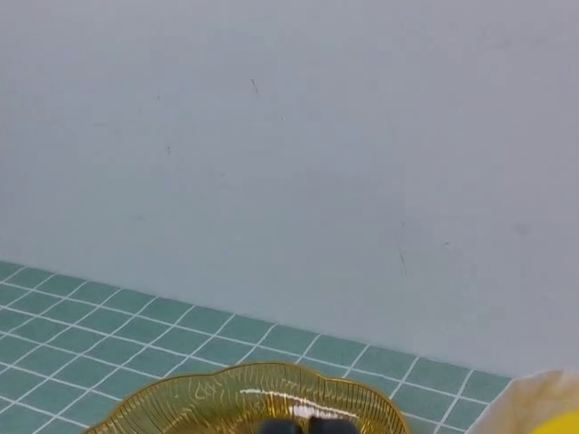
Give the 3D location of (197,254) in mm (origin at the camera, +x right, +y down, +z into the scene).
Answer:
(-92, 37, 798)

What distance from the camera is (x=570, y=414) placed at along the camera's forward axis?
49.2 cm

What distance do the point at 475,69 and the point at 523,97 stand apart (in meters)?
0.04

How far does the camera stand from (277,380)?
0.61 metres

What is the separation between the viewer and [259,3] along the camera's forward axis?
660 mm

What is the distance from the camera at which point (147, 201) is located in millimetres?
801

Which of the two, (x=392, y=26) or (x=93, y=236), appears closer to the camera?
(x=392, y=26)

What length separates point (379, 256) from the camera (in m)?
0.70

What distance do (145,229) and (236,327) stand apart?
14.9 centimetres

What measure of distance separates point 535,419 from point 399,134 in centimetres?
24.6

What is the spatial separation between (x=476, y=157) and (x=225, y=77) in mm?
226

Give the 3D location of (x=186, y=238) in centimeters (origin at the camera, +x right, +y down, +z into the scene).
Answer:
(-10.2, 2.1, 79.6)

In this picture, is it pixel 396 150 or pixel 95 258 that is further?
pixel 95 258

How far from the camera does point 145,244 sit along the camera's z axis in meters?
0.82

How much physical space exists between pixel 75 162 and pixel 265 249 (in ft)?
0.74

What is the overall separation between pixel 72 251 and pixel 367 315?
13.72 inches

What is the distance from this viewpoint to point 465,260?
664mm

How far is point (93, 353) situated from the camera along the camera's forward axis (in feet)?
2.26

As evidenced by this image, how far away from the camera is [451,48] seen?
0.60 metres

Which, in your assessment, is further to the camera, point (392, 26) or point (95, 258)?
point (95, 258)

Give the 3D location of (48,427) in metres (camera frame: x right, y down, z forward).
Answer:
(-0.181, 0.158, 0.591)
